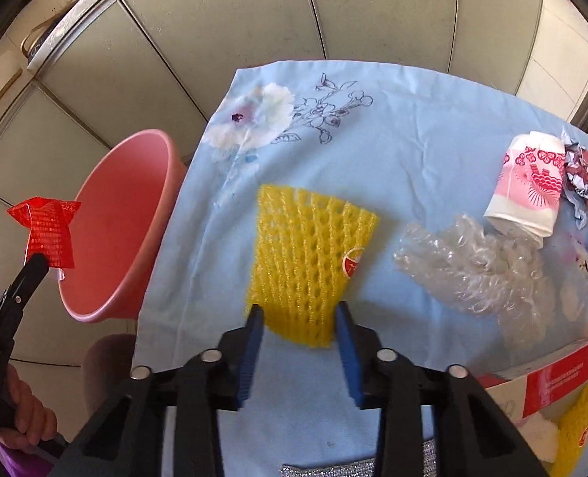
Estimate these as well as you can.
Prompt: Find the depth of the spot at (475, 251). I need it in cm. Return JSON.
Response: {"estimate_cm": 8.5}

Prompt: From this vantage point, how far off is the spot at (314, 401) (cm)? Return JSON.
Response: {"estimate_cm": 11.1}

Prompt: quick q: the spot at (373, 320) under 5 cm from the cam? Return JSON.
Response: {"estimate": false}

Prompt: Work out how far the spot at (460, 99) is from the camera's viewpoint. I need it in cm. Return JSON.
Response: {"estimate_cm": 14.6}

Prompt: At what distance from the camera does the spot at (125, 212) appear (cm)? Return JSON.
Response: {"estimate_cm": 30.6}

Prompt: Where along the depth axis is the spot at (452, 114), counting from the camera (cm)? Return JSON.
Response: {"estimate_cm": 14.6}

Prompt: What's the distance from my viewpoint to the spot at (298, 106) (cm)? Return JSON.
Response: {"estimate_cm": 18.2}

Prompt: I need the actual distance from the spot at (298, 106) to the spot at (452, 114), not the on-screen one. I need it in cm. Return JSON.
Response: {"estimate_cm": 12.7}

